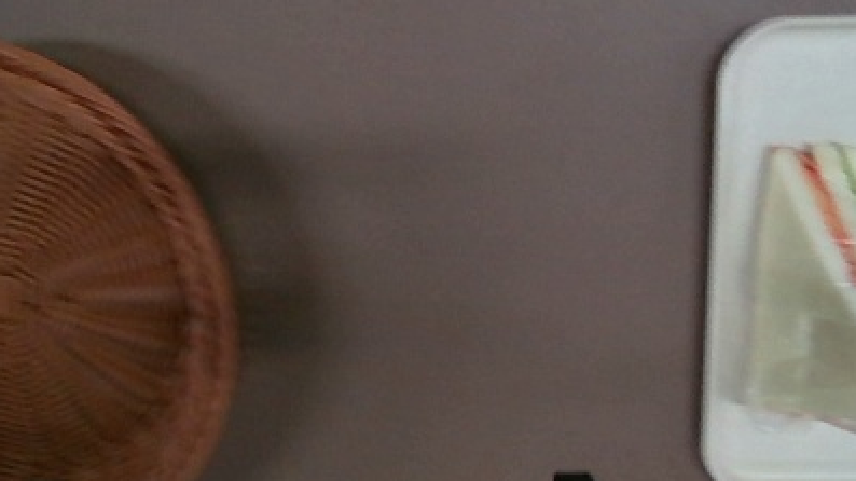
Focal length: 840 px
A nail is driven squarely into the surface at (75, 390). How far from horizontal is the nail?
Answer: 89 deg
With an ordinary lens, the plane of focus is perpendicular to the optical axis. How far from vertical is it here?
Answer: 76 deg
